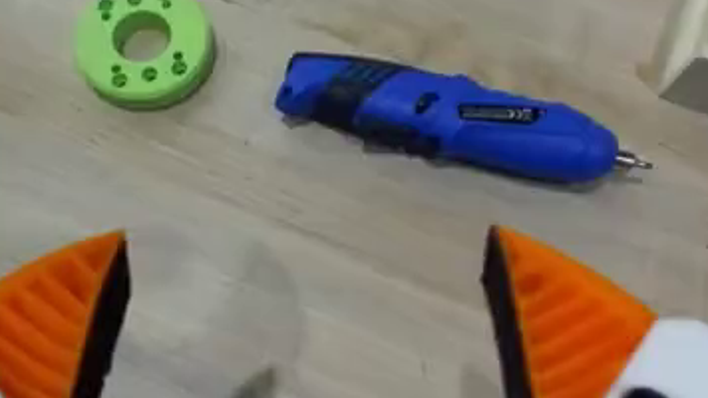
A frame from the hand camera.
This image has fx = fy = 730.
the screwdriver length:
22.3 cm
the screwdriver measured width:
5.1 cm
